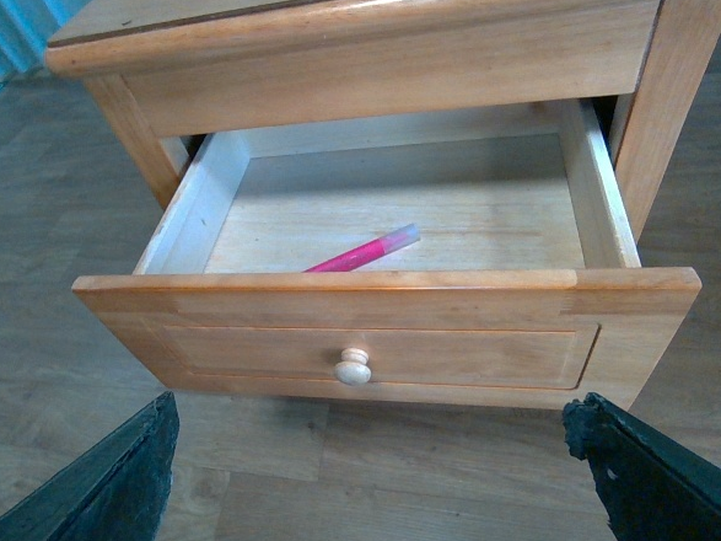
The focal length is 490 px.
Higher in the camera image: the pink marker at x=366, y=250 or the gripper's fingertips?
The pink marker at x=366, y=250

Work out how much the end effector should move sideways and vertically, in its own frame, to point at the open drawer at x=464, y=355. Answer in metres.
Right 0.078 metres, down 0.120 metres

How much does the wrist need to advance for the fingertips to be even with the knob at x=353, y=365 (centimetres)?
17.6 centimetres

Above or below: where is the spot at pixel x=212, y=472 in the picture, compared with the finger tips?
Below

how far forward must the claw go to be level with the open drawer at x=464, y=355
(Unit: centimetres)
17.5 centimetres

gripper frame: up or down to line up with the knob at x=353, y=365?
Down

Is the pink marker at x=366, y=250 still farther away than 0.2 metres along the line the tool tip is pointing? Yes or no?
Yes

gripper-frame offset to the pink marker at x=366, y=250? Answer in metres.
Right 0.024 metres, down 0.110 metres, forward 0.314 metres

